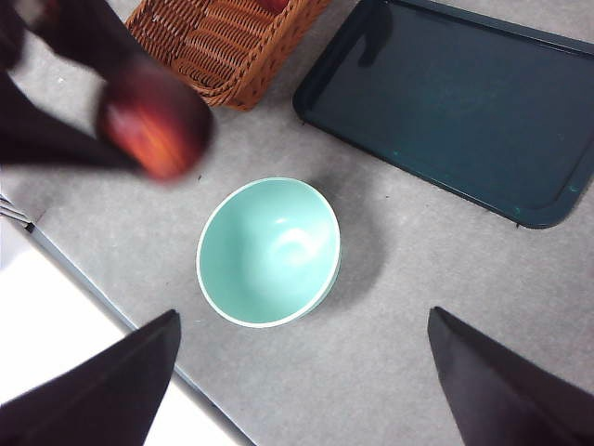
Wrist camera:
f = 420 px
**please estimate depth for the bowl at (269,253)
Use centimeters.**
37.9 cm

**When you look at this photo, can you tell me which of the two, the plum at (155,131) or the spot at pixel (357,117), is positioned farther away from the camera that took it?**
the spot at pixel (357,117)

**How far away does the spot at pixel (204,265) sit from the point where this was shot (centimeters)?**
34.7 cm

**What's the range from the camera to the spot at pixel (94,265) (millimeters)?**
444 mm

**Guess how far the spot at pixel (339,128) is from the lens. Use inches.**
15.6 in

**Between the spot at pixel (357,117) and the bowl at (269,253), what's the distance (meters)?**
0.153 m

